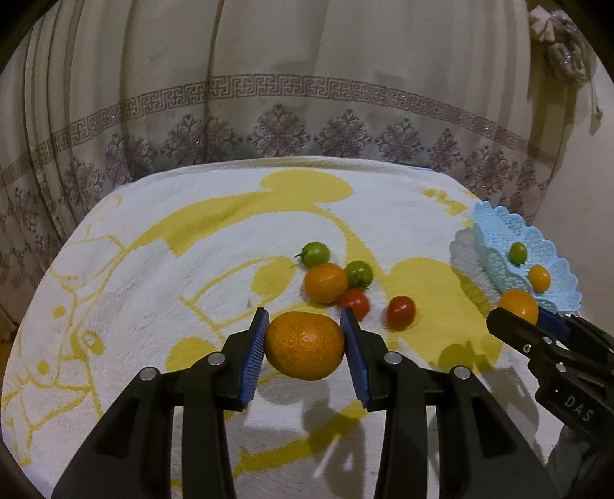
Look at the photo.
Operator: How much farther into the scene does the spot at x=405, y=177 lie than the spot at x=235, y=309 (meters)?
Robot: About 0.221 metres
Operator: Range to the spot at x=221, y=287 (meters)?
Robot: About 0.215 metres
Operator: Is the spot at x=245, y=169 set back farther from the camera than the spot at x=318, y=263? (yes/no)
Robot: Yes
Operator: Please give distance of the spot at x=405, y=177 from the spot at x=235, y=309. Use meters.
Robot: About 0.396 metres
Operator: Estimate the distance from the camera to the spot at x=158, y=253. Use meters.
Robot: About 0.232 metres
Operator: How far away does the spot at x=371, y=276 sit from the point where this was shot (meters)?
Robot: About 0.218 metres
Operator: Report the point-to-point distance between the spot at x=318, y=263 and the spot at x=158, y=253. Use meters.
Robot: About 0.180 metres
